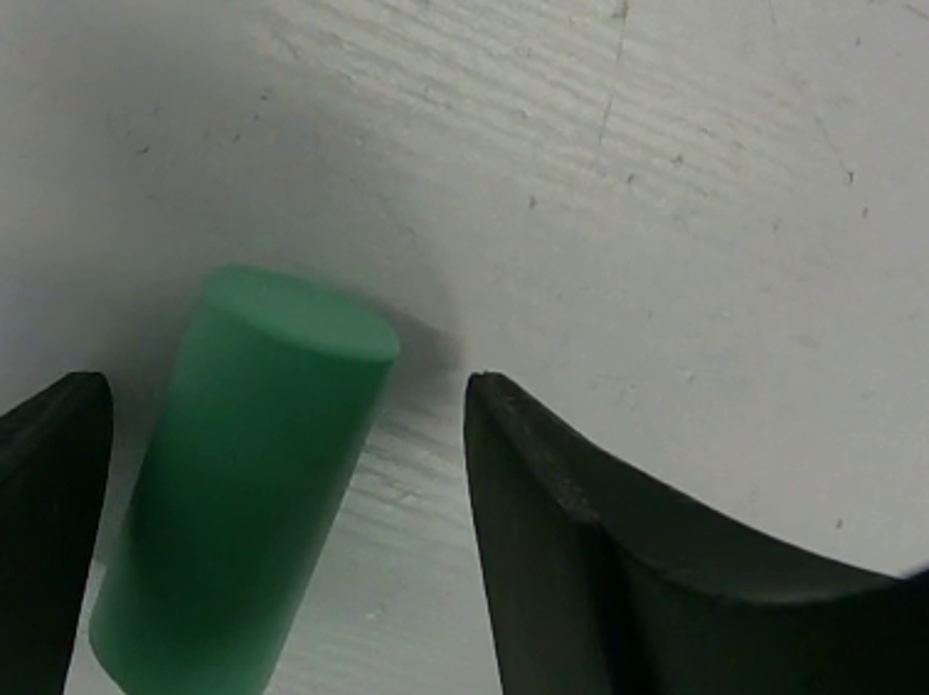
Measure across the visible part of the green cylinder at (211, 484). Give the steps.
Physical size ≈ 2.9 cm
Edge pixels: (142, 458), (328, 530)
Apparent size = sqrt((328 - 142)^2 + (530 - 458)^2) = 199 px
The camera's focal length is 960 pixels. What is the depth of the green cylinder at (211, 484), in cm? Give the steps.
Distance from the camera = focal length * physical size / apparent size = 960 * 2.9 / 199 = 14.0 cm
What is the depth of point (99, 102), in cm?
13.8
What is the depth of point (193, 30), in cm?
13.7
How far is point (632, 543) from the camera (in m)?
0.080
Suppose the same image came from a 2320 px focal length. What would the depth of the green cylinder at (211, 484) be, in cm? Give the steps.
Distance from the camera = focal length * physical size / apparent size = 2320 * 2.9 / 199 = 33.8 cm
